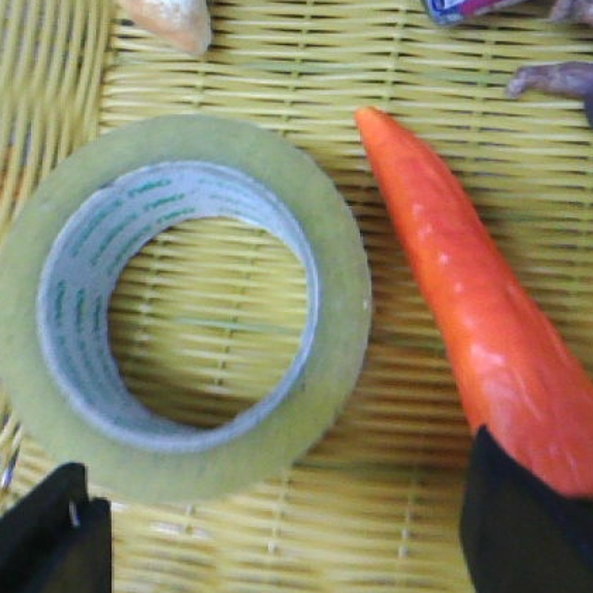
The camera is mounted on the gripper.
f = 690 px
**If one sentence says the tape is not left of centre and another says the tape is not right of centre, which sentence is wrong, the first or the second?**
the first

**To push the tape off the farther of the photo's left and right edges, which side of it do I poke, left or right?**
left

